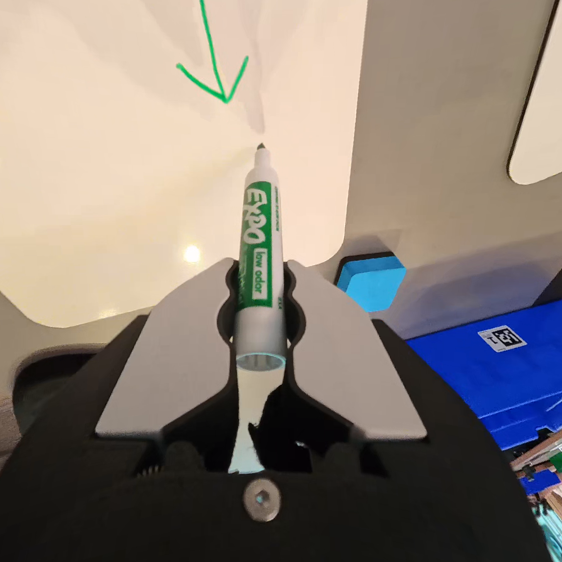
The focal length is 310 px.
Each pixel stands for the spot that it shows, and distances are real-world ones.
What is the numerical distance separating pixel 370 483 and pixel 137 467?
0.042 meters

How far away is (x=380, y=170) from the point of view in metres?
0.208

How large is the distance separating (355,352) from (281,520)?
0.147 feet

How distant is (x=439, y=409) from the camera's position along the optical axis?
0.071m

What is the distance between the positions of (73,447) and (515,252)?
14.95 inches

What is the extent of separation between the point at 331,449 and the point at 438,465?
20 mm

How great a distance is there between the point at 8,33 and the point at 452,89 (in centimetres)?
21.6

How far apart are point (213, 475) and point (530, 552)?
5.1cm

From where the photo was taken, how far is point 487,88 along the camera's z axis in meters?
0.193

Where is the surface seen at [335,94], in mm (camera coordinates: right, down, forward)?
(28, -98, 168)

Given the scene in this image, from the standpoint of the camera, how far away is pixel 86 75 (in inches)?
5.08

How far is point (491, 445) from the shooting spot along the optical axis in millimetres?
64

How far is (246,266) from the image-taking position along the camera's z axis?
0.367 ft

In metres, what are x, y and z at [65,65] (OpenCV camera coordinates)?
(-0.090, -0.089, 0.125)

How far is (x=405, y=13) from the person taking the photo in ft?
0.502

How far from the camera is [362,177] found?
20.8 cm

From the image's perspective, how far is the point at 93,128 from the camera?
0.467 feet

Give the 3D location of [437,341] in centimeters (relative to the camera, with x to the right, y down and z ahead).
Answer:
(18.1, 7.1, 37.5)
